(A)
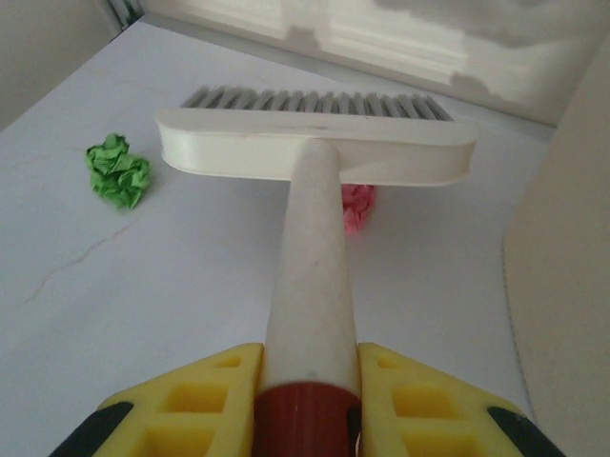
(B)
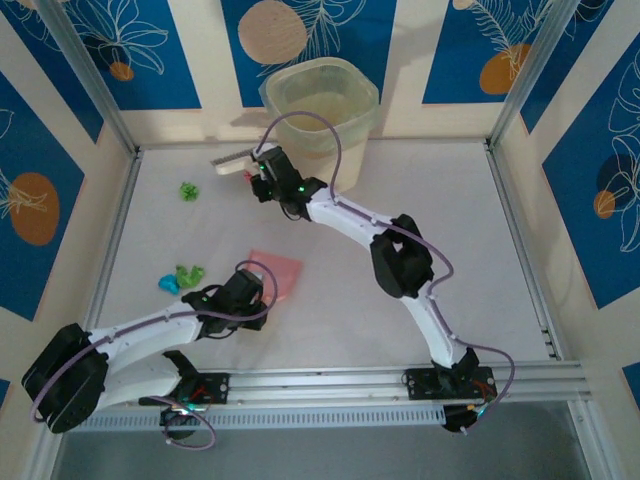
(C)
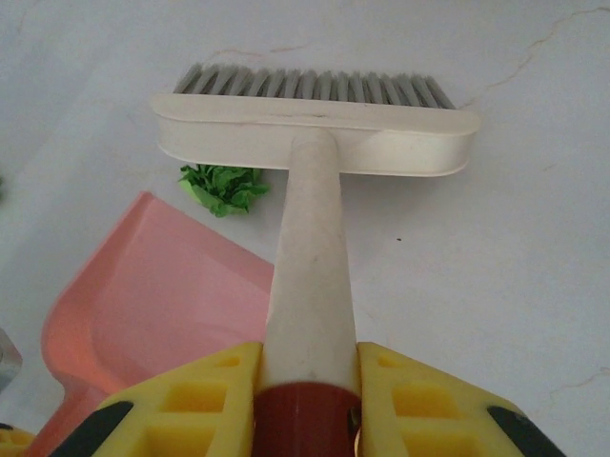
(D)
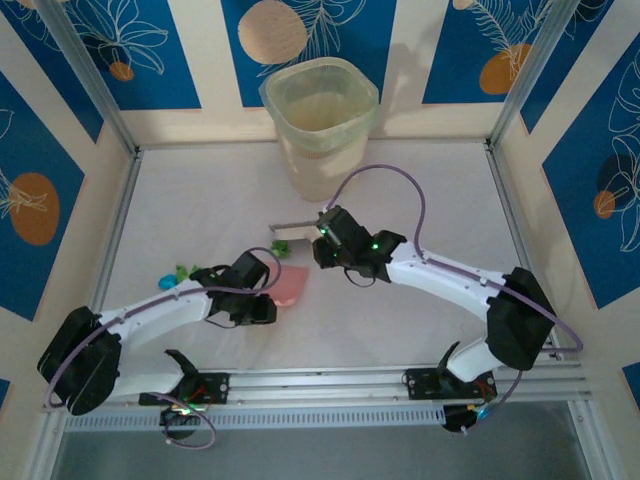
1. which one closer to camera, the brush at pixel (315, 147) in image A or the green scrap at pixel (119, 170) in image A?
brush
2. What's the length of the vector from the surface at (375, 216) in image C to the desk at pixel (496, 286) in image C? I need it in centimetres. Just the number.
7.9
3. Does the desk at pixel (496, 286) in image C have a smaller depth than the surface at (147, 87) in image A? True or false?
true
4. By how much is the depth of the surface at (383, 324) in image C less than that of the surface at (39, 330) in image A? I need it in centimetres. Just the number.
4.2
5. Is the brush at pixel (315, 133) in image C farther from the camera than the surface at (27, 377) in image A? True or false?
false
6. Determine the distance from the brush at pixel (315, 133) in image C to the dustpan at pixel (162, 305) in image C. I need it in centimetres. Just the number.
17.0
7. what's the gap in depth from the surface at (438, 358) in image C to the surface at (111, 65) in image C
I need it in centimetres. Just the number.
10.7
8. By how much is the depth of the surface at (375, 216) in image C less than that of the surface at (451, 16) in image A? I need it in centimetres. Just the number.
6.1
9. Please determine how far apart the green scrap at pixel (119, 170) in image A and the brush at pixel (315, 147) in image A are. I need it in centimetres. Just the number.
20.6
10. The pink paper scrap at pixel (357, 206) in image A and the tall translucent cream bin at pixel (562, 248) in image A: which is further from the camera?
pink paper scrap
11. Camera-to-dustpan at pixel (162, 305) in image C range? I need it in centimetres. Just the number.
25.8
